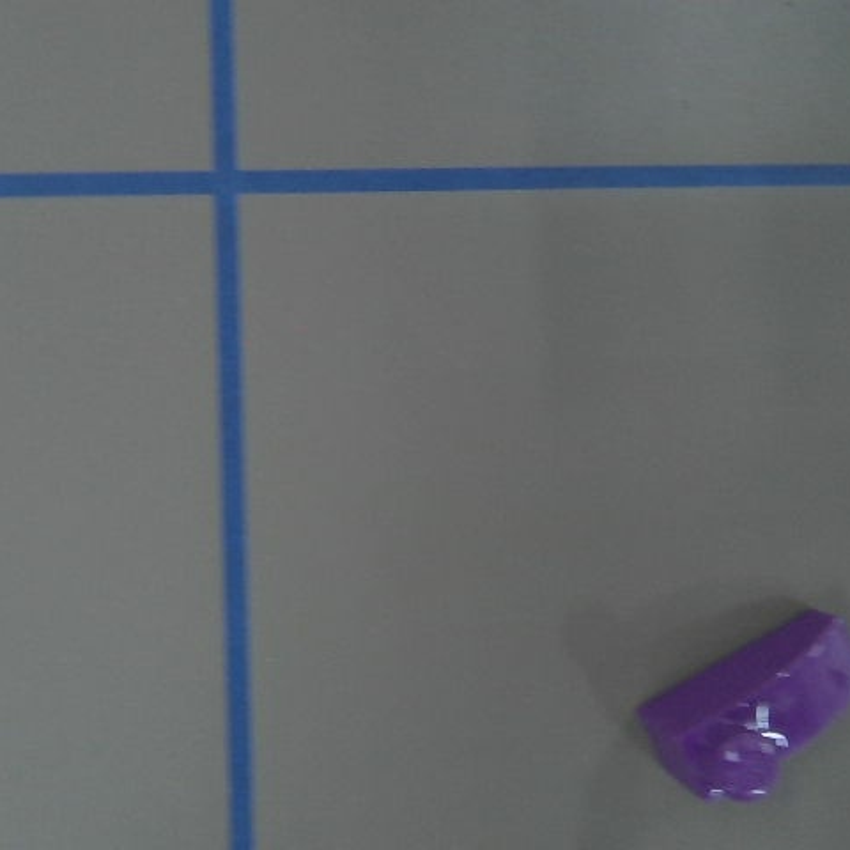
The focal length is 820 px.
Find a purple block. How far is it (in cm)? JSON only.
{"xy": [725, 726], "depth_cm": 33.1}
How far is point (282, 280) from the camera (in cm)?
35.1
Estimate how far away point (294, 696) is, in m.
0.349
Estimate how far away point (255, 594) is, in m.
0.348
